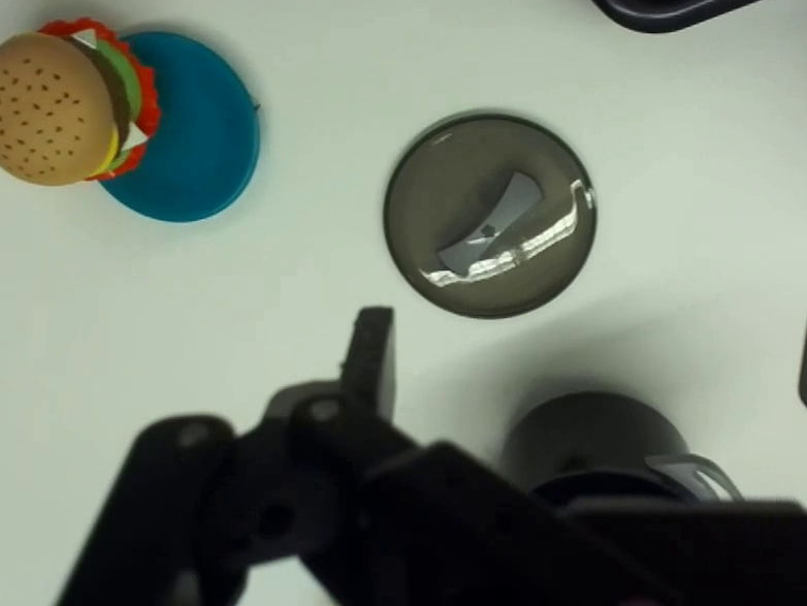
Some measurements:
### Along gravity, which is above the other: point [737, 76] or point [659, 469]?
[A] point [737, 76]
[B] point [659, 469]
B

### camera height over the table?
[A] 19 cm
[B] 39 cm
B

